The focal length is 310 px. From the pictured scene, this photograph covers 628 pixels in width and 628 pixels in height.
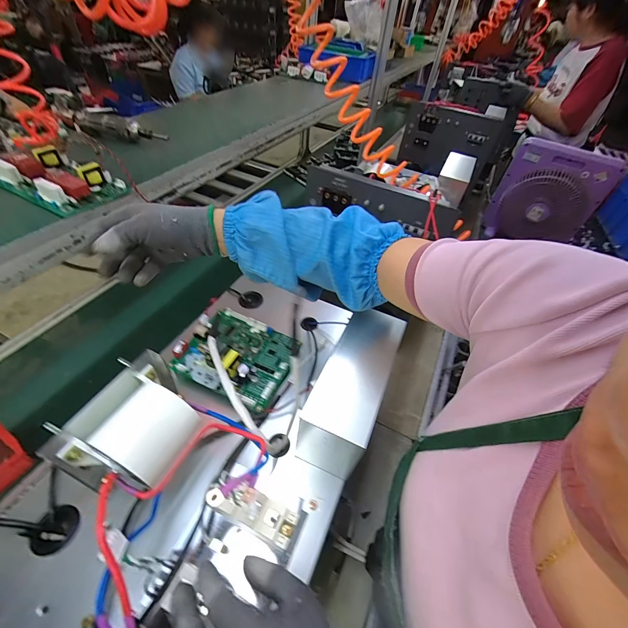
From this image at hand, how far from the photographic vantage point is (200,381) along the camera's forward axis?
0.422 meters

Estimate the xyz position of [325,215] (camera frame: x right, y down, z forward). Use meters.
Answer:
(0.013, -0.116, 0.369)

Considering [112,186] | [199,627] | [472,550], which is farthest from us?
[112,186]

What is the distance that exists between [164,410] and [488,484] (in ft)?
0.913

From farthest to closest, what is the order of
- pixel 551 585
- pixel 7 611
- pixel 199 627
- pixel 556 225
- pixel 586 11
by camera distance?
1. pixel 586 11
2. pixel 556 225
3. pixel 7 611
4. pixel 199 627
5. pixel 551 585

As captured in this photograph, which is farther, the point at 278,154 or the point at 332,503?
the point at 278,154

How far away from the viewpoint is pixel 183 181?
25.61 inches

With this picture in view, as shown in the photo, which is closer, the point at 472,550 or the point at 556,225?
the point at 472,550

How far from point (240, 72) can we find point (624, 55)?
70.13 inches

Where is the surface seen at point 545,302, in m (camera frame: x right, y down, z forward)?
(0.153, -0.008, 0.206)

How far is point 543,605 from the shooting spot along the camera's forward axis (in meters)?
0.150

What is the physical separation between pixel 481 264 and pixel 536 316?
5.6 centimetres

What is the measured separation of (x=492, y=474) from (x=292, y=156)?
1663mm

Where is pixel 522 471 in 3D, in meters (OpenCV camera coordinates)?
(0.128, 0.097, 0.191)

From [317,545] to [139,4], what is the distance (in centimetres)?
70.0

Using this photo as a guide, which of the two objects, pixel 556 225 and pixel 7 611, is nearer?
pixel 7 611

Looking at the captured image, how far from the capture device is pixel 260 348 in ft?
1.534

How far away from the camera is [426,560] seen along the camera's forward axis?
22.7 centimetres

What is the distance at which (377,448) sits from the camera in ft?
2.255

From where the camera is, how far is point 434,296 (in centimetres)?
28.5

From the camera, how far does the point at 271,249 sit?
14.21 inches

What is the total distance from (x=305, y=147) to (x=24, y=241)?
4.569 ft

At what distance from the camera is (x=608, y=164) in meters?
0.974
